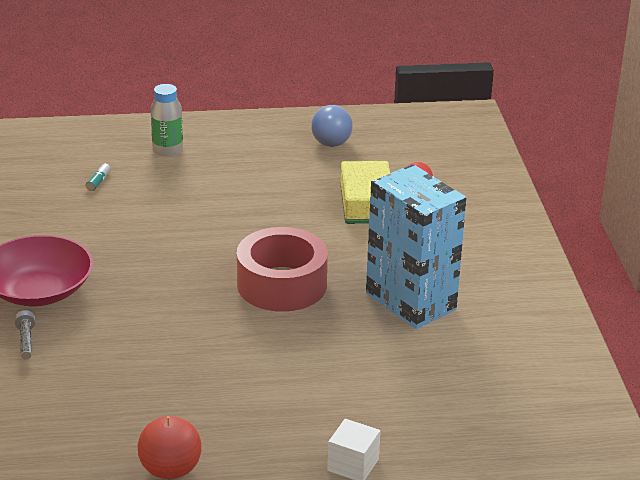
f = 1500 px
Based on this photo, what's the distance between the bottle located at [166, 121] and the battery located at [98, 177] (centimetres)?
Roughly 12 cm.
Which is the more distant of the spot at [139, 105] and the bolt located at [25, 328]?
The spot at [139, 105] is the more distant one.
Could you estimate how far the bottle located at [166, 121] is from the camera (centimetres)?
202 cm or so.
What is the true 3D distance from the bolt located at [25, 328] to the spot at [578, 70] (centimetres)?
I'd say 281 cm.
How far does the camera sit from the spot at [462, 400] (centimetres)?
Depth: 163 cm.
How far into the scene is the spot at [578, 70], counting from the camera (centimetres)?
423 cm, roughly.
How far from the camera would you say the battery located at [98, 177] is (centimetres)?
The camera is 198 cm from the battery located at [98, 177].
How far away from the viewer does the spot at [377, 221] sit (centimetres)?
Estimated at 172 cm.
